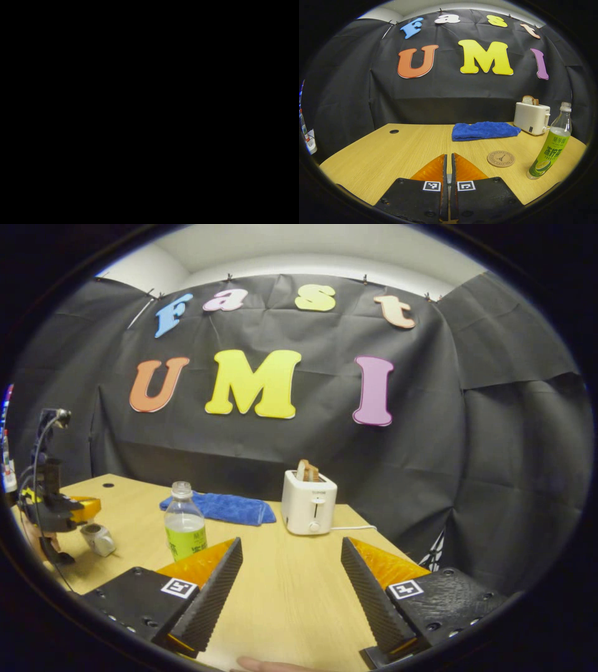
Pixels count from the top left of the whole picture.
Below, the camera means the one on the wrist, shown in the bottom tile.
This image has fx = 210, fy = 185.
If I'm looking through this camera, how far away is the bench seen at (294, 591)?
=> 0.269 meters
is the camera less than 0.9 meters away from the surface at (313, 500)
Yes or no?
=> Yes
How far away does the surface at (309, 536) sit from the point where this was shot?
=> 0.499 meters
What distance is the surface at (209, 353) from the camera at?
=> 0.760 meters
